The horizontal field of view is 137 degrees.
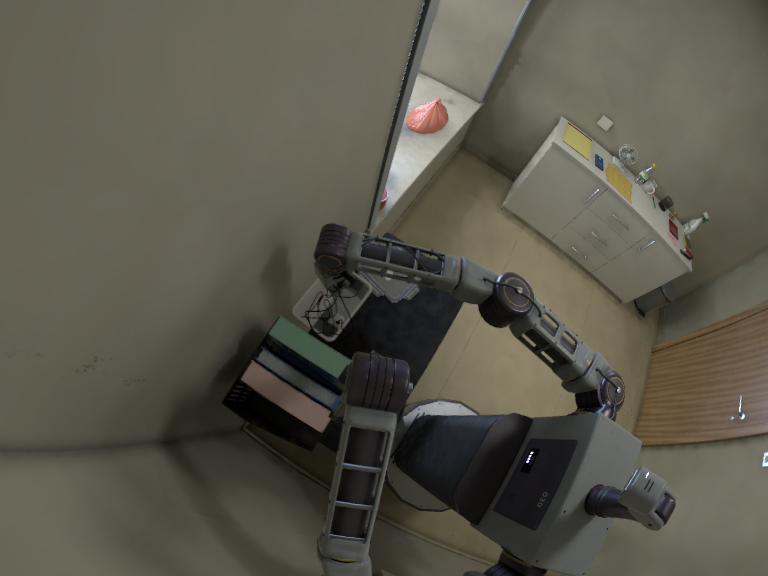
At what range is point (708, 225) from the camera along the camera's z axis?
4.985 feet

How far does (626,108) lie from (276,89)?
2.212 meters

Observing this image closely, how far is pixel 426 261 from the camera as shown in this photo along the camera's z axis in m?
0.665

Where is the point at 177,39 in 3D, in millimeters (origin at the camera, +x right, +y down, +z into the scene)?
(-203, -244, 200)

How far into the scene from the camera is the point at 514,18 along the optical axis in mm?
1337

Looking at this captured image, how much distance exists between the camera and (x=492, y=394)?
1814 mm

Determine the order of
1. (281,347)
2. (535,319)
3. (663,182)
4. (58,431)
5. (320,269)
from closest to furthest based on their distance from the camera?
(58,431) → (535,319) → (320,269) → (281,347) → (663,182)

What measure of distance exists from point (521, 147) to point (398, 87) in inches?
74.55

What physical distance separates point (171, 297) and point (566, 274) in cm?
255.0

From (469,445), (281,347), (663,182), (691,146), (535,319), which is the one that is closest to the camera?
(535,319)

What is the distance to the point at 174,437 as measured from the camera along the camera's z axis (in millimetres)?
729

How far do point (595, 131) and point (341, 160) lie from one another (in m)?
2.010

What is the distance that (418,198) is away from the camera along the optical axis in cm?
225.0

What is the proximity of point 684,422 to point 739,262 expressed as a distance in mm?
1407

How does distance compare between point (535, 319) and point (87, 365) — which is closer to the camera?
point (87, 365)

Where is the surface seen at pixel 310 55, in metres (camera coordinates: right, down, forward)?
(-0.112, -0.355, 0.392)

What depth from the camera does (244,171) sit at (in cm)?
45.3

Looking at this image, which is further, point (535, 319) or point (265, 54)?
point (535, 319)

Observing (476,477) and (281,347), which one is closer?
(476,477)

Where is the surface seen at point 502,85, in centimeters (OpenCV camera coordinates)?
(85.2, -145.6, 187.8)

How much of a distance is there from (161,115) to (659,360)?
326.8cm

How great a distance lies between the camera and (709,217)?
1475mm

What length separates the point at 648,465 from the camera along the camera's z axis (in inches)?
60.37
